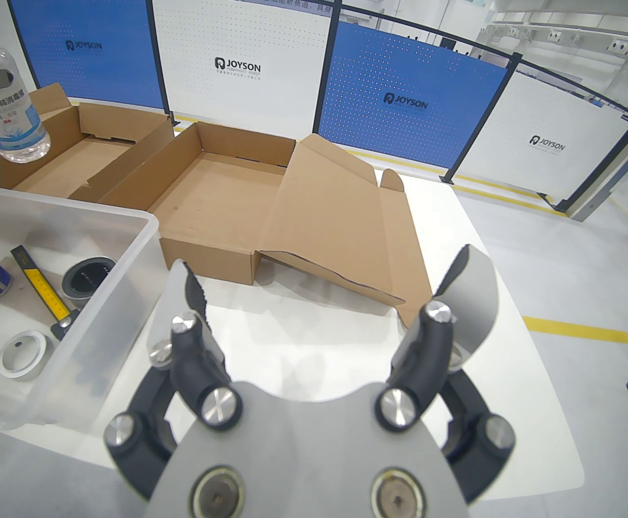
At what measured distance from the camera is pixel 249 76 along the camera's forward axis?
204.7 cm

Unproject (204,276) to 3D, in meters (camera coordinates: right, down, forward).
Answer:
(-0.144, 0.035, 0.311)

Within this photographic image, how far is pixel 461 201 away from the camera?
2.16 meters

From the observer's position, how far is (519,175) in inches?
91.98

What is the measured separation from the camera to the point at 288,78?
2025 millimetres

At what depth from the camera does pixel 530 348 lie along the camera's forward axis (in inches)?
12.49

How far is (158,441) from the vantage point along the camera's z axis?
0.07 m

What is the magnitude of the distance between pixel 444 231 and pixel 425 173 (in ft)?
7.45

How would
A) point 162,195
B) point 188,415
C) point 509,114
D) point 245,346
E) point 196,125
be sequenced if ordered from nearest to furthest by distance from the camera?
point 188,415 < point 245,346 < point 162,195 < point 196,125 < point 509,114

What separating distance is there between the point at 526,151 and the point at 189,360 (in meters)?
3.12

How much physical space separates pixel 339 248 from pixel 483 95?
8.153ft

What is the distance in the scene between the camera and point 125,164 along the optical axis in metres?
0.37

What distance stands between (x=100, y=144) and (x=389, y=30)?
229.3cm

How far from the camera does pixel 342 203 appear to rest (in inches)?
16.19

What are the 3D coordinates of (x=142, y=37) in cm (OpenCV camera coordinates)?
(-149.4, -185.9, 186.5)

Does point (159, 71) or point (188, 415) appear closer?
point (188, 415)

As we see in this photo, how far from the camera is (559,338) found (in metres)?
1.29

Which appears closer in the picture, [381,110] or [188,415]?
[188,415]

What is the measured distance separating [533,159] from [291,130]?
2.42 m

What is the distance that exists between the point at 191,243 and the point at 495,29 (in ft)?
11.68

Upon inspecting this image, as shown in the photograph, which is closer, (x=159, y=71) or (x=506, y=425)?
(x=506, y=425)

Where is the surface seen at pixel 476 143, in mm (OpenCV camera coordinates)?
(1575, -1024, 2185)

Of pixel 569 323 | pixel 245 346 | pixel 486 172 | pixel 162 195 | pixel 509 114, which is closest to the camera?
pixel 245 346
